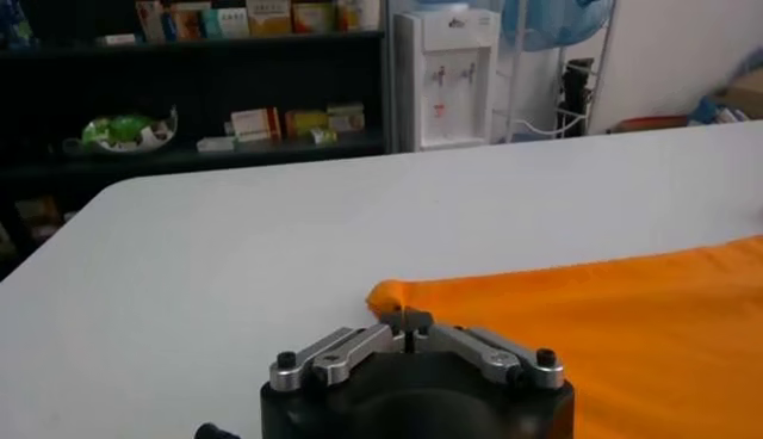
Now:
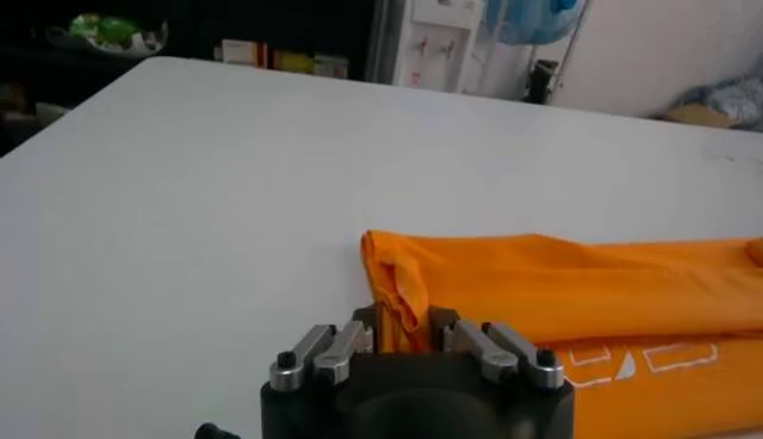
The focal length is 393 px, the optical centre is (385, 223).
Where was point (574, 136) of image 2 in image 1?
[721, 190]
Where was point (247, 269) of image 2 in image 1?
out of view
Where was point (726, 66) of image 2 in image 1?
out of view
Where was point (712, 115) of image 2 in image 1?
out of view
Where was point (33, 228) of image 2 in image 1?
out of view
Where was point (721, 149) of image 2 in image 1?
out of view
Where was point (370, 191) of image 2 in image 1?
out of view
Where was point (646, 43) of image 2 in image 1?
[691, 14]
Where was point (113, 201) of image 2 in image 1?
out of view
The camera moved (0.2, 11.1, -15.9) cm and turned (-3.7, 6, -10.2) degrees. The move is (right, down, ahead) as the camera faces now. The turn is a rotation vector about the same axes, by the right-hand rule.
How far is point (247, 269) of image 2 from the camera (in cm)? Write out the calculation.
Match in image 1: out of view, so can't triangulate
Depth ≈ 23.6 cm
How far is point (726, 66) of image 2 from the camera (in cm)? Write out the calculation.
Match in image 1: out of view, so can't triangulate
Depth ≈ 211.8 cm
